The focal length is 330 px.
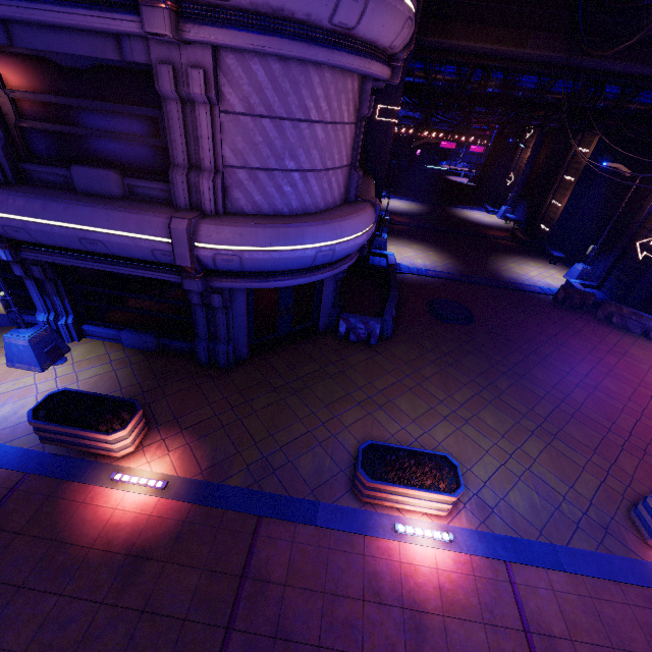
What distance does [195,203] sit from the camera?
7.40m

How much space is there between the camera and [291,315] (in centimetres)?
1090

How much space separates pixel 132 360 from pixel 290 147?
25.1 ft

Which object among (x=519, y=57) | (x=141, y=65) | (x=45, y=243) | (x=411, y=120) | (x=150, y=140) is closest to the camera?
(x=141, y=65)

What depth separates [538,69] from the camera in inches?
534

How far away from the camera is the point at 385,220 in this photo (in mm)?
18250

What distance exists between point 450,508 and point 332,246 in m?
6.56

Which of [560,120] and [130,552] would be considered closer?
[130,552]

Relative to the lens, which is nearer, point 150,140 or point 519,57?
point 150,140

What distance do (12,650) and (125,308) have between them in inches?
295

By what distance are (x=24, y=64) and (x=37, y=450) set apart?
26.9ft

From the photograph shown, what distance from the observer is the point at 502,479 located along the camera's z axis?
26.2ft

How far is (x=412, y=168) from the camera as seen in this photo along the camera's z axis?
2005 inches

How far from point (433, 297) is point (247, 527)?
12.4 metres

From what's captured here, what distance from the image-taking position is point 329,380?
1014 cm

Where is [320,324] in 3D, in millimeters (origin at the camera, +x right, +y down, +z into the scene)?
(-205, -56, 11930)

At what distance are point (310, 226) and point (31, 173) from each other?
267 inches

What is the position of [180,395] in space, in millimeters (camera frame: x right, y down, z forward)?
(-4015, 1930, 9016)

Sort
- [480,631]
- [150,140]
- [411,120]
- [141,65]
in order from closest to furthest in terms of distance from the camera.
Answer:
[480,631] → [141,65] → [150,140] → [411,120]

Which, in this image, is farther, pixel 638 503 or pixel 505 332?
pixel 505 332

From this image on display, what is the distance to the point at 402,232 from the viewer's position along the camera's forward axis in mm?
23141

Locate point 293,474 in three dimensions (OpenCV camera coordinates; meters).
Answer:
(-0.74, 3.41, 7.50)

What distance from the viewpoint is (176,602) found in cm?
544
